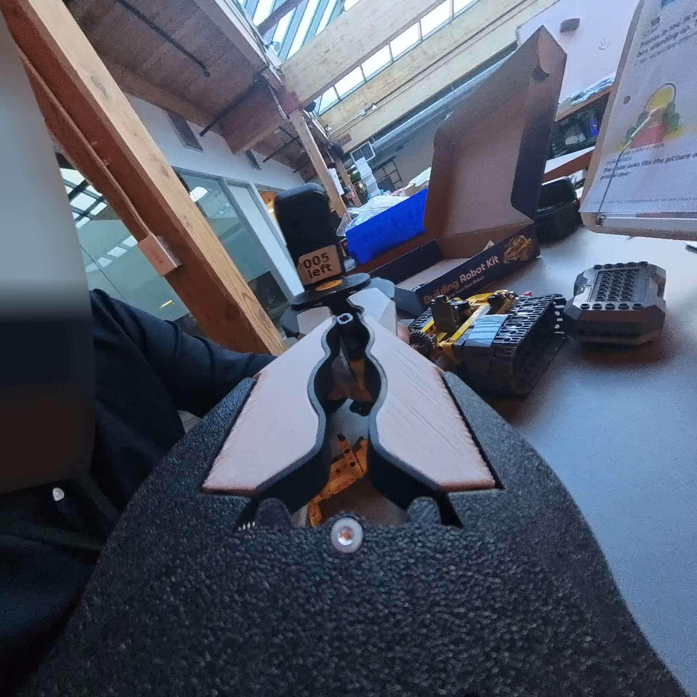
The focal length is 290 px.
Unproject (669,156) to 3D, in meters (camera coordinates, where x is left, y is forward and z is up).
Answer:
(-0.280, 0.254, 0.167)

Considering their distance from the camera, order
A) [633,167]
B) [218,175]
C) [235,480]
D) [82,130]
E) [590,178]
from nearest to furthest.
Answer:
[235,480] → [633,167] → [590,178] → [82,130] → [218,175]

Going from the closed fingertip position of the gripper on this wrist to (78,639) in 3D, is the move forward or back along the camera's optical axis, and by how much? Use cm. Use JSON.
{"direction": "back", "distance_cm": 11.0}

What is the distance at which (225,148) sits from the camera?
470.3 centimetres

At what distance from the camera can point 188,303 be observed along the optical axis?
1062 mm

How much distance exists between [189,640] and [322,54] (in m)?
6.101

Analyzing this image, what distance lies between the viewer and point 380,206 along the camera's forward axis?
85.2 cm

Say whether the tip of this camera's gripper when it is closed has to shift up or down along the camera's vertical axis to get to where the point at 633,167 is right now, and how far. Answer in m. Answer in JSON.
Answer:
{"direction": "up", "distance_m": 0.165}

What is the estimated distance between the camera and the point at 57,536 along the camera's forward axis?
250 millimetres

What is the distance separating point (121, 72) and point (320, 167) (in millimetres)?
2664

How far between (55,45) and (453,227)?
3.762ft

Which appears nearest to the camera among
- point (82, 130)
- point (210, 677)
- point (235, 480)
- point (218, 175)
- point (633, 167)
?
point (210, 677)

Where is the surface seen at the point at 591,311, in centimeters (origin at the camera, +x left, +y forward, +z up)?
(-20.1, 24.2, 3.0)

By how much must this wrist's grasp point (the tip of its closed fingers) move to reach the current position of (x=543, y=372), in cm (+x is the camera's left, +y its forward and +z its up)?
(-17.7, 11.2, -3.6)

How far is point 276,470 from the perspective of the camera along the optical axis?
0.067 m

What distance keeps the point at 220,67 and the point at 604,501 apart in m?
5.475

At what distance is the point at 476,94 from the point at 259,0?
5.202m

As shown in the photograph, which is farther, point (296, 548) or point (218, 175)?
point (218, 175)

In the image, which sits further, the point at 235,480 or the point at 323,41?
the point at 323,41

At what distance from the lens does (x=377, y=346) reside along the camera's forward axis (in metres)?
0.111

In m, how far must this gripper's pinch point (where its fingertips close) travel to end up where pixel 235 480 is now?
0.101

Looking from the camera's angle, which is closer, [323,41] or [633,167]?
[633,167]

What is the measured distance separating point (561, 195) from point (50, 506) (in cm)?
78.9

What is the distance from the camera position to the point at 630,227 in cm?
27.4

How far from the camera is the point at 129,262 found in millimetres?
3397

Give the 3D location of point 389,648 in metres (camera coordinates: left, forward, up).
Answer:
(-0.006, 0.040, -0.041)

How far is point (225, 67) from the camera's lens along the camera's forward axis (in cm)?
381.5
